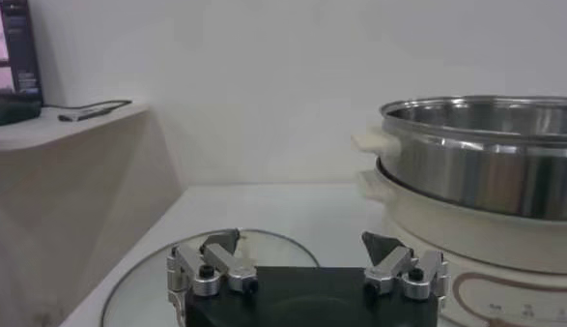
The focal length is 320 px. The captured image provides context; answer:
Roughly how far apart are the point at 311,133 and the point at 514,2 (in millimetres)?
483

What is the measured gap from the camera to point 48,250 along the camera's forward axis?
874 mm

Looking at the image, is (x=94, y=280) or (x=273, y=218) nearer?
(x=273, y=218)

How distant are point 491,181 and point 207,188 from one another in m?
0.607

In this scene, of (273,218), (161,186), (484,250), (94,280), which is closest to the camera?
(484,250)

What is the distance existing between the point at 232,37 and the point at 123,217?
0.526 m

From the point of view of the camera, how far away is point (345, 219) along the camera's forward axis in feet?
1.896

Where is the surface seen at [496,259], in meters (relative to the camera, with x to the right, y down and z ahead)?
(0.198, 0.089, 0.291)

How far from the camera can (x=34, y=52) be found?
0.704 metres

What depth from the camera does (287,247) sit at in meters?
0.502

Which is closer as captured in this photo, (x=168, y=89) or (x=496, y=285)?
(x=496, y=285)

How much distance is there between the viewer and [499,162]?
0.265 meters

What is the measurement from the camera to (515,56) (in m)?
0.651

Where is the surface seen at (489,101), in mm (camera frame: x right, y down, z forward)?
(315, -95, 479)

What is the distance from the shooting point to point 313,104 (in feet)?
2.303

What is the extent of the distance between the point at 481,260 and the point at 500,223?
0.048 m

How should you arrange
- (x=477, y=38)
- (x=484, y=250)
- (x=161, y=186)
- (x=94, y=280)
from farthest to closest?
(x=94, y=280), (x=161, y=186), (x=477, y=38), (x=484, y=250)

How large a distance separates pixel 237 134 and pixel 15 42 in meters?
0.517

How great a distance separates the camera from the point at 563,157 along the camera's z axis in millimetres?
241

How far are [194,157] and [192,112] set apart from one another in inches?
4.13

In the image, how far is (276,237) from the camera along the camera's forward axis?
20.83 inches

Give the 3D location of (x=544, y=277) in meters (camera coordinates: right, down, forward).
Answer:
(0.231, 0.100, 0.276)

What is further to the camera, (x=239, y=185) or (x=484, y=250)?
(x=239, y=185)
